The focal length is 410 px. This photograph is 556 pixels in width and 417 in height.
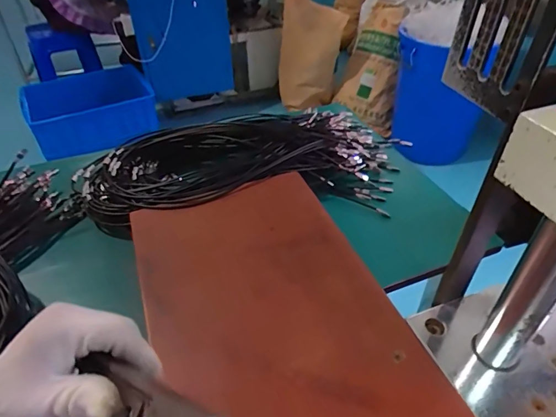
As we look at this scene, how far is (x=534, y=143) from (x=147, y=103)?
2.306 m

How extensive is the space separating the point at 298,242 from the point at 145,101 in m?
2.017

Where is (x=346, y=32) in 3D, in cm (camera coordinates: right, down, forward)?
(41.2, -105.3, 245.2)

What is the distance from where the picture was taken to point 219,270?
509 mm

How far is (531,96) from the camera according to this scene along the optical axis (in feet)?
0.955

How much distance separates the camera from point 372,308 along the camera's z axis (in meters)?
0.453

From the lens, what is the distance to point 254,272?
0.502 m

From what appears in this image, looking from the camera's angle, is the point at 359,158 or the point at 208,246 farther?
the point at 359,158

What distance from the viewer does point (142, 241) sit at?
56.9cm

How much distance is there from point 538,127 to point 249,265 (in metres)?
0.345

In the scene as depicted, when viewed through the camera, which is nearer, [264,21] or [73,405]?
[73,405]

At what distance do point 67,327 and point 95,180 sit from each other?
0.492 m

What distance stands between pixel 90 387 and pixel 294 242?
33.9 centimetres

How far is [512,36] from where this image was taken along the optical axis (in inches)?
11.40

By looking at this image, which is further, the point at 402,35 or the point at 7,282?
the point at 402,35

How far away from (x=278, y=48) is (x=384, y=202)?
2002mm

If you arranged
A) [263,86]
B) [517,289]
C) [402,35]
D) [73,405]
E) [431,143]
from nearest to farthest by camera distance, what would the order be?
[73,405], [517,289], [402,35], [431,143], [263,86]

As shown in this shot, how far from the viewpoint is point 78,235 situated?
0.650 metres

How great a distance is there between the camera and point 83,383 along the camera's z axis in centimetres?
24.9

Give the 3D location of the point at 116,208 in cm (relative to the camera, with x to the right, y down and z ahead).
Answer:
(-25.2, 0.0, 63.9)

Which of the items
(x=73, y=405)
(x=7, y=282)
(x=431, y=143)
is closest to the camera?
(x=73, y=405)

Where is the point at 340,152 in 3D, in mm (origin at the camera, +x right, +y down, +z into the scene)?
(111, -99, 724)

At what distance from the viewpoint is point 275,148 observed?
695 millimetres
